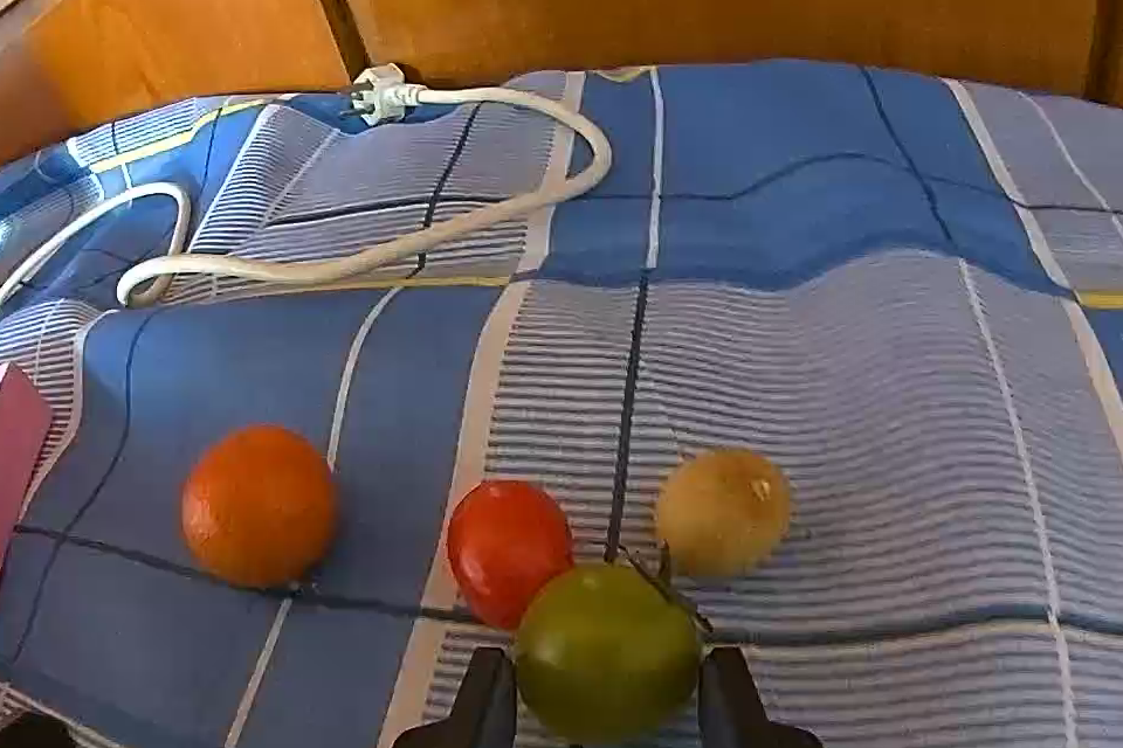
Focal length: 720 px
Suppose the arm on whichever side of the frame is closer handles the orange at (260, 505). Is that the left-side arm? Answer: yes
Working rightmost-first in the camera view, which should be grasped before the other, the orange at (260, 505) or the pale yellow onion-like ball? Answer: the pale yellow onion-like ball
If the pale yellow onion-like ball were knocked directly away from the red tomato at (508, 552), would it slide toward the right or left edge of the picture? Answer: right
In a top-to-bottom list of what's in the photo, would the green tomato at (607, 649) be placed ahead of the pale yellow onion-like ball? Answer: no
